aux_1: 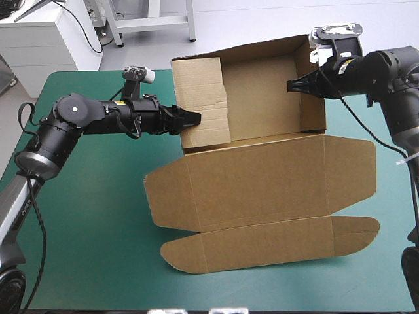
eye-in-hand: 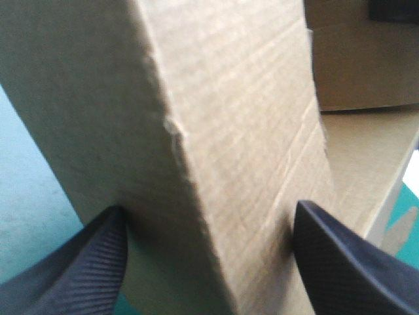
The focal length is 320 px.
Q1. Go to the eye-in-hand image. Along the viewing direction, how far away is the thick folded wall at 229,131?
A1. 93 mm

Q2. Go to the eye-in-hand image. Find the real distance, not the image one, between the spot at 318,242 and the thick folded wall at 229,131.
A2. 42 mm

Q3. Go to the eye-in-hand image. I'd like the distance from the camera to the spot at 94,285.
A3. 89 mm

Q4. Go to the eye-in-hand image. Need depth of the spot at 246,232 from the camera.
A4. 100 mm

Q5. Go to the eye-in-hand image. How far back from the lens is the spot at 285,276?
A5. 125 mm

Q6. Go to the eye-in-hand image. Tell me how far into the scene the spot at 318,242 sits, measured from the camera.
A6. 96 mm

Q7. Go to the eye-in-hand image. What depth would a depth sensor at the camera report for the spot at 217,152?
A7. 88 mm

